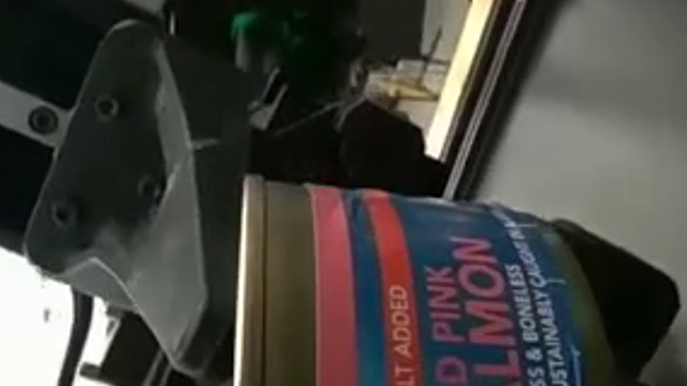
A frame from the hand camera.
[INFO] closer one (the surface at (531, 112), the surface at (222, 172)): The surface at (222, 172).
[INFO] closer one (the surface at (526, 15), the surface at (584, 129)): The surface at (584, 129).
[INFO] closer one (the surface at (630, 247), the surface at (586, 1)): The surface at (630, 247).
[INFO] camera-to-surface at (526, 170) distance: 26.9 inches.
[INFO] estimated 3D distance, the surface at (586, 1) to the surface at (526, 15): 3.7 inches.
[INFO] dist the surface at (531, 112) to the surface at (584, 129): 4.2 inches.
